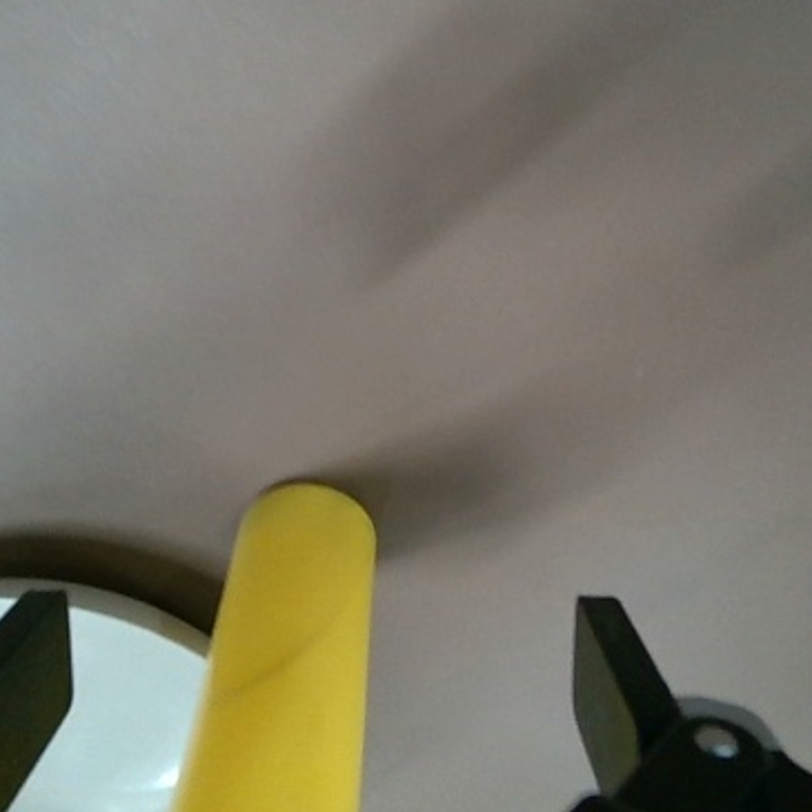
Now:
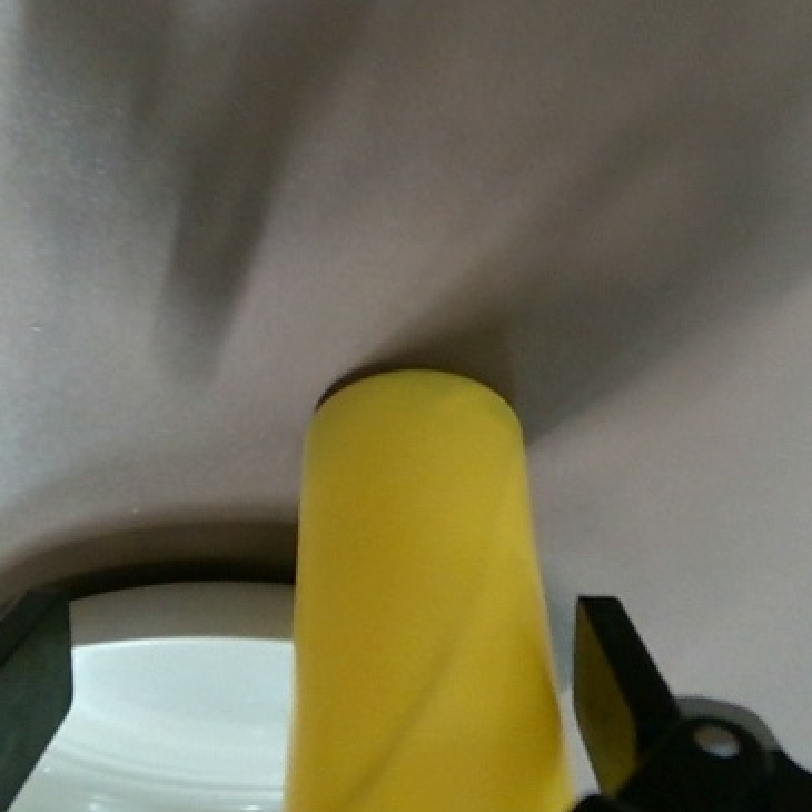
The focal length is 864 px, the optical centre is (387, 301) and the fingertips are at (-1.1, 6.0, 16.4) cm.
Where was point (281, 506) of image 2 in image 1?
[201, 555]
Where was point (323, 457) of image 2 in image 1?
[258, 531]
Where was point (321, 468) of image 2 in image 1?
[254, 539]
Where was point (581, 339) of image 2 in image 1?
[429, 503]
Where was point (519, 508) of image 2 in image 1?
[364, 604]
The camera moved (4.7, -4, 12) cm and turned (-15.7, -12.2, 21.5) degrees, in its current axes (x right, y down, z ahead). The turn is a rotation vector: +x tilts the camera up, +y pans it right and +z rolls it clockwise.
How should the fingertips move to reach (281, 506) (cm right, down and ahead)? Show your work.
Same point in image 1: (201, 555)
Lens distortion: small
With the camera's turn undone = (201, 555) rotated by (15.7, 12.2, -21.5) degrees = (445, 328)
Parallax in y = 328 - 506 = -178 px
Pixels from centre = 328 - 301 = 27 px
Depth = (focal length * move down - pixels from centre * move ahead) / parallax = (864 * (-4) - 27 * 12) / (-178) = (-3456 - 324) / (-178) = -3780 / (-178) = 21.2 cm
Right of the camera = (x - centre x) * depth / focal length = (281 - 387) * 21.2 / 864 = -2.6 cm
Down from the camera = (y - centre y) * depth / focal length = (506 - 301) * 21.2 / 864 = 5.0 cm
From the fingertips = (right, down, depth) - fingertips = (-2.6, 5.0, 21.2) - (-1.1, 6.0, 16.4) = (-1.5, -1.0, 4.8) cm
If I closed now, would that point be between the fingertips? no
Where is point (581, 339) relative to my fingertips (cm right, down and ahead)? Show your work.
Same point in image 1: (429, 503)
Lens distortion: small
With the camera's turn undone = (429, 503) rotated by (15.7, 12.2, -21.5) degrees = (641, 206)
Parallax in y = 206 - 339 = -133 px
Pixels from centre = 206 - 301 = -95 px
Depth = (focal length * move down - pixels from centre * move ahead) / parallax = (864 * (-4) - (-95) * 12) / (-133) = (-3456 - (-1140)) / (-133) = -2316 / (-133) = 17.4 cm
Right of the camera = (x - centre x) * depth / focal length = (581 - 387) * 17.4 / 864 = 3.9 cm
Down from the camera = (y - centre y) * depth / focal length = (339 - 301) * 17.4 / 864 = 0.8 cm
From the fingertips = (right, down, depth) - fingertips = (3.9, 0.8, 17.4) - (-1.1, 6.0, 16.4) = (5.0, -5.2, 1.0) cm
If I closed now, would that point be between the fingertips? no
